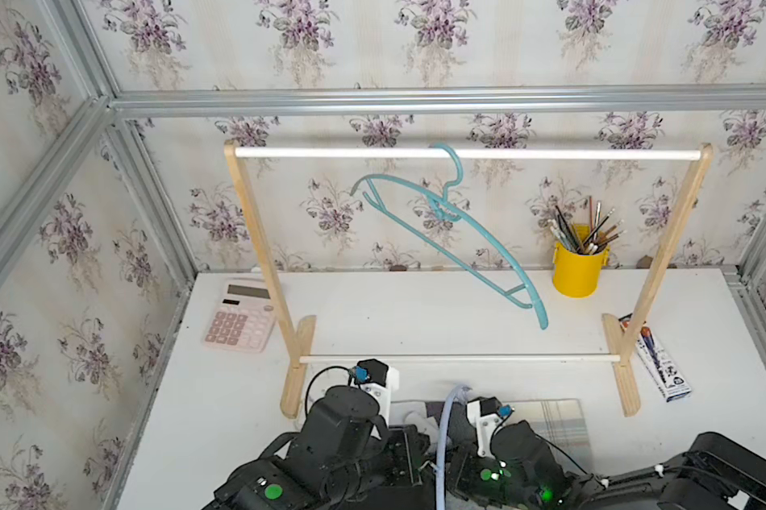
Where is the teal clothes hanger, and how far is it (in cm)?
(510, 295), 81.9 cm
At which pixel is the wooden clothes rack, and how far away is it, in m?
(620, 341), 1.104 m
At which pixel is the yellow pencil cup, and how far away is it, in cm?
(576, 275), 116.7 cm
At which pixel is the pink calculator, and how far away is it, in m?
(241, 317), 1.129 m
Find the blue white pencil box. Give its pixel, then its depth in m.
(672, 383), 1.045 m
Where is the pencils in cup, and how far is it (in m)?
(600, 231), 1.141 m
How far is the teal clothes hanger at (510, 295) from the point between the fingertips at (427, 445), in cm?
23.4
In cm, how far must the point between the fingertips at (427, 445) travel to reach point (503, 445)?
10.4
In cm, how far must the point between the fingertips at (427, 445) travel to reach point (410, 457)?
10.9
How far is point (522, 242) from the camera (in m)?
1.223
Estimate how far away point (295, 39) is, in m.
0.922
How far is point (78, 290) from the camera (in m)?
0.926
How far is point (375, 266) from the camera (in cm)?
126.9
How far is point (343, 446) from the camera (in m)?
0.573
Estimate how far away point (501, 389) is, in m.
1.028
